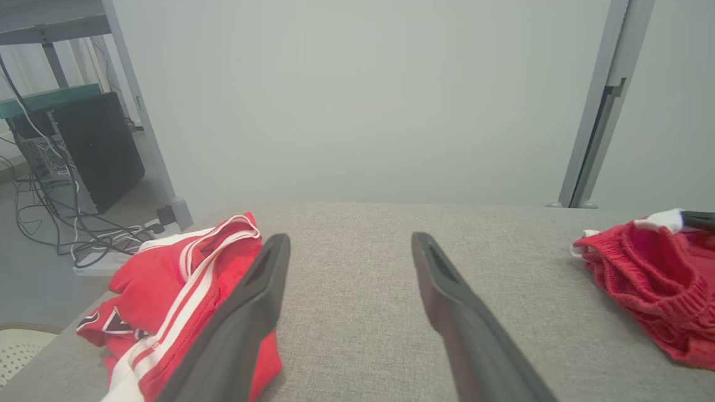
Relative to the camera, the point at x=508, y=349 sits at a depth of 62mm.
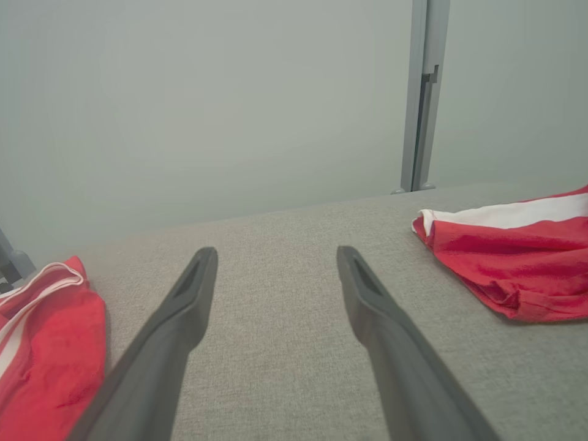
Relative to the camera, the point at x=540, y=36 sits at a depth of 610mm.
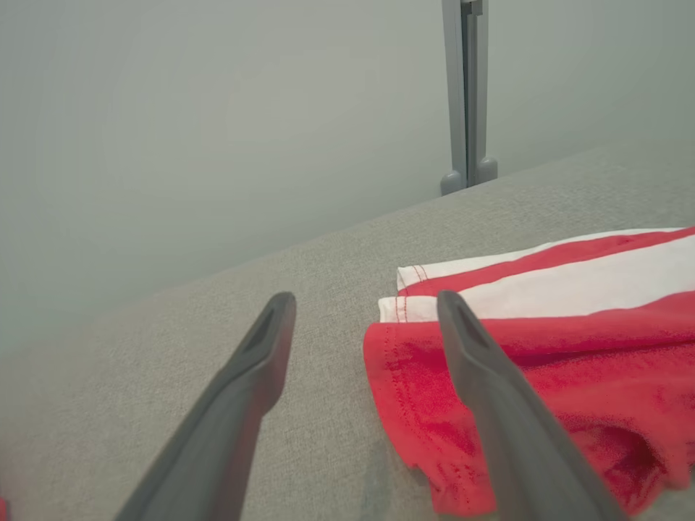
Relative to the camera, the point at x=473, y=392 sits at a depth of 75mm.
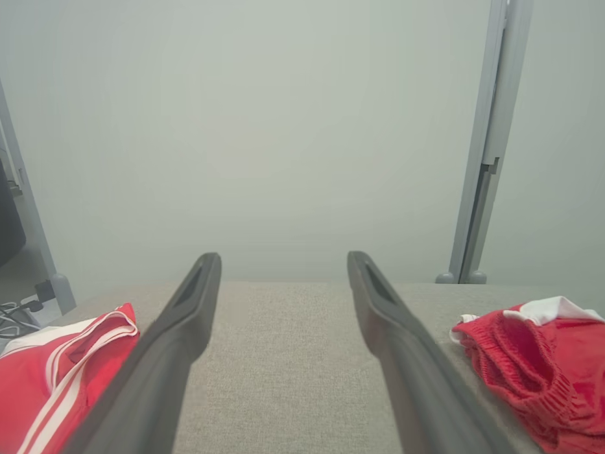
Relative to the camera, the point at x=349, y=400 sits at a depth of 251mm.
